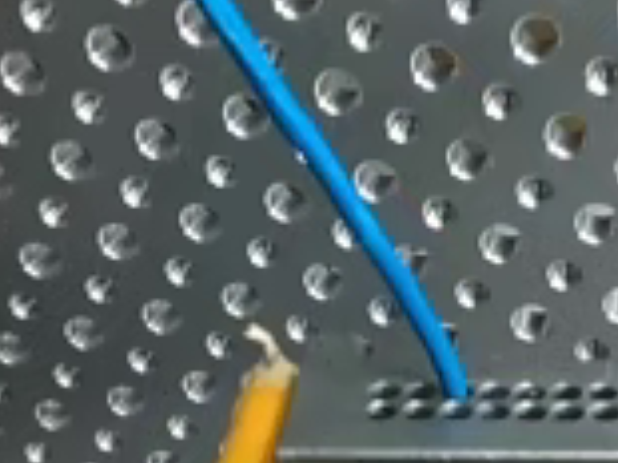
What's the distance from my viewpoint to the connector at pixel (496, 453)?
Approx. 11.1 centimetres.
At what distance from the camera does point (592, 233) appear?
Approx. 23.5 centimetres.
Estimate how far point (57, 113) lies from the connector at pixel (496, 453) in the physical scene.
Approx. 16.1 centimetres.
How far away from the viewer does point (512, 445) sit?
Approx. 11.2 centimetres.
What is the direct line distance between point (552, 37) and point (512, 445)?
Approx. 12.1 centimetres.
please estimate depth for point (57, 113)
Approx. 25.1 centimetres.
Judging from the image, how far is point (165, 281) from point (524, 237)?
Approx. 8.0 centimetres.
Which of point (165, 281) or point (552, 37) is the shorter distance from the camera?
Point (552, 37).
